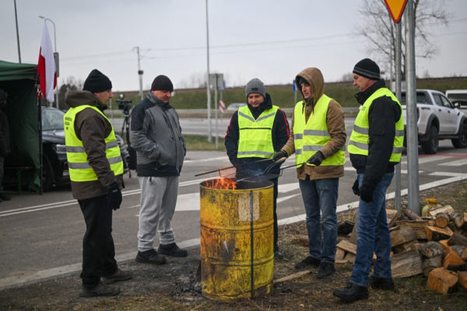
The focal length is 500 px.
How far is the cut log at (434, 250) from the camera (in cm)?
493.8
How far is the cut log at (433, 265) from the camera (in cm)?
473.8
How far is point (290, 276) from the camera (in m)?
4.877
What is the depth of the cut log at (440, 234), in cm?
552.7
